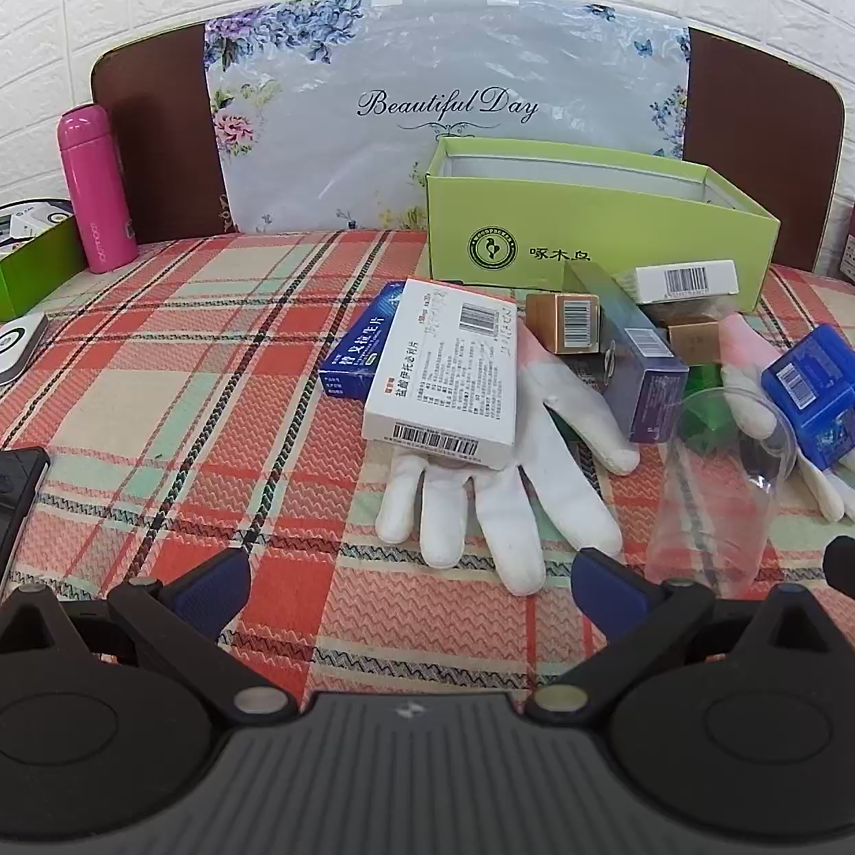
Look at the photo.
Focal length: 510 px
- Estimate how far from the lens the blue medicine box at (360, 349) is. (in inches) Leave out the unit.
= 11.4
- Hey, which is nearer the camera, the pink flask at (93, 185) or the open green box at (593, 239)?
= open green box
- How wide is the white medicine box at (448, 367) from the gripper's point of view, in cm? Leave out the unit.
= 6.6
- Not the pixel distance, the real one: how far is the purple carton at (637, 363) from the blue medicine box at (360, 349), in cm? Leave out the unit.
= 15.4
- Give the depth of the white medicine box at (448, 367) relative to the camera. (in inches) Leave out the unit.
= 9.4
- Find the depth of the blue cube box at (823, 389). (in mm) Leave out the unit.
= 203
